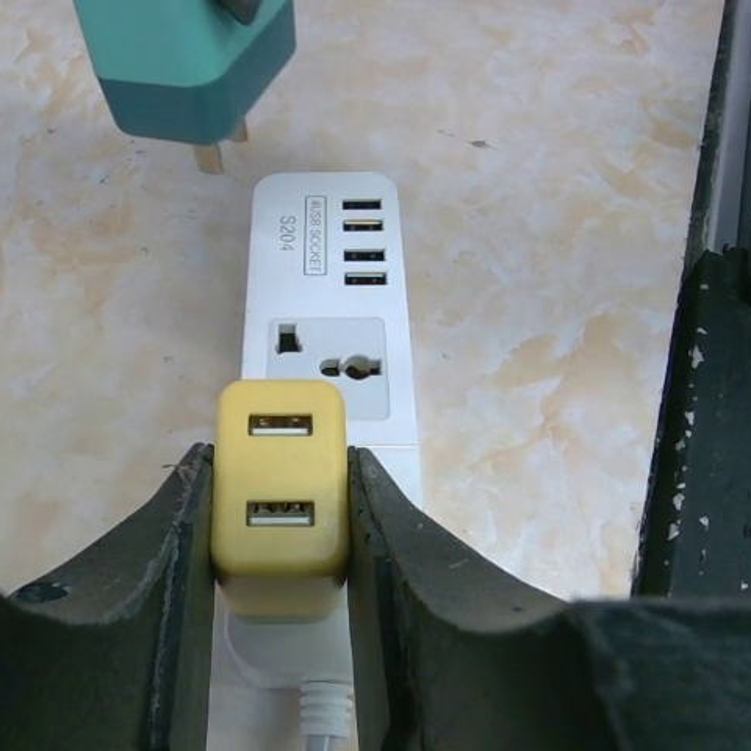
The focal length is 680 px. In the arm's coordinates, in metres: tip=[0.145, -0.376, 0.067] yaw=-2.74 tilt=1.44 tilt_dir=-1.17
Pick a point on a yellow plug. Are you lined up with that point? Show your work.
Yellow plug: at (279, 462)
Going straight down, the gripper lands at: (283, 462)
Offset right in the image: about 0.000 m
Offset up in the image: about -0.010 m
Image right, in the arm's axes = (cos(yaw), sin(yaw)) = (cos(-2.74), sin(-2.74)) = (-0.920, -0.391)
Image up, in the arm's axes = (-sin(yaw), cos(yaw)) = (0.391, -0.920)
Move = offset right * image right + offset up * image up = 0.000 * (-0.920, -0.391) + (-0.010) * (0.391, -0.920) = (-0.004, 0.009) m
Target = tip + move = (0.145, -0.376) + (-0.004, 0.009) = (0.141, -0.367) m
Length of the move = sqrt((-0.004)^2 + 0.009^2) = 0.010 m
Lined up (within 0.02 m)? 0.010 < 0.02, so yes
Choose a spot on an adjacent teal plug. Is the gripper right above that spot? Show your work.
Adjacent teal plug: at (191, 55)
Going straight down, the gripper lands at: (283, 462)
Offset right in the image: about -0.012 m
Offset up in the image: about 0.042 m
Image right, in the arm's axes = (cos(yaw), sin(yaw)) = (cos(-2.74), sin(-2.74)) = (-0.920, -0.391)
Image up, in the arm's axes = (-sin(yaw), cos(yaw)) = (0.391, -0.920)
Move = offset right * image right + offset up * image up = -0.012 * (-0.920, -0.391) + 0.042 * (0.391, -0.920) = (0.027, -0.034) m
Target = tip + move = (0.145, -0.376) + (0.027, -0.034) = (0.172, -0.410) m
Length of the move = sqrt(0.027^2 + (-0.034)^2) = 0.043 m
Lined up (within 0.02 m)? 0.043 >= 0.02, so no
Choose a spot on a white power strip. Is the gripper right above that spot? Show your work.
White power strip: at (324, 293)
Going straight down, the gripper lands at: (283, 462)
Offset right in the image: about 0.011 m
Offset up in the image: about 0.066 m
Image right, in the arm's axes = (cos(yaw), sin(yaw)) = (cos(-2.74), sin(-2.74)) = (-0.920, -0.391)
Image up, in the arm's axes = (-sin(yaw), cos(yaw)) = (0.391, -0.920)
Move = offset right * image right + offset up * image up = 0.011 * (-0.920, -0.391) + 0.066 * (0.391, -0.920) = (0.016, -0.065) m
Target = tip + move = (0.145, -0.376) + (0.016, -0.065) = (0.161, -0.441) m
Length of the move = sqrt(0.016^2 + (-0.065)^2) = 0.067 m
Lined up (within 0.02 m)? 0.067 >= 0.02, so no
